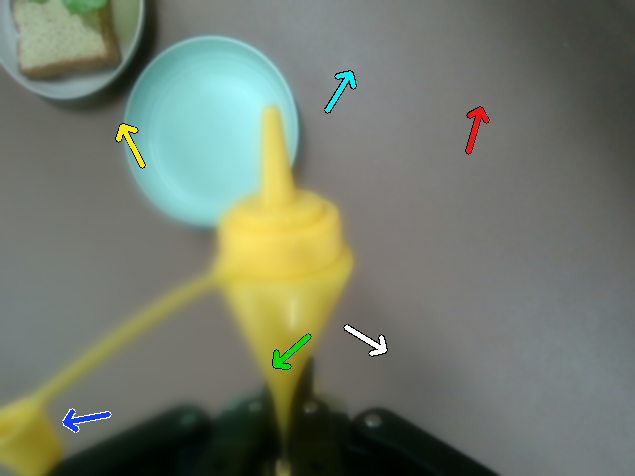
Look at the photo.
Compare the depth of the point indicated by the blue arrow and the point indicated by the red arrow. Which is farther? The point indicated by the blue arrow.
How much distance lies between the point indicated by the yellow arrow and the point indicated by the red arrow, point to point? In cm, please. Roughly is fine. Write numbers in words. Forty centimetres.
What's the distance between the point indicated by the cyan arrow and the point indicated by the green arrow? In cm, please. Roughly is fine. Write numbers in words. Thirty-six centimetres.
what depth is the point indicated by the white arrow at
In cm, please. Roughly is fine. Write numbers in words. Forty-two centimetres.
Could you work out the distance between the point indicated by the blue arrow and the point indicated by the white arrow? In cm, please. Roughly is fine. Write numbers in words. Forty-three centimetres.
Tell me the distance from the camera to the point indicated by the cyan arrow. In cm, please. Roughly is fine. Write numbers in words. Forty centimetres.
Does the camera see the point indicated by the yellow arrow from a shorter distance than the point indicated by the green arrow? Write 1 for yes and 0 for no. 0
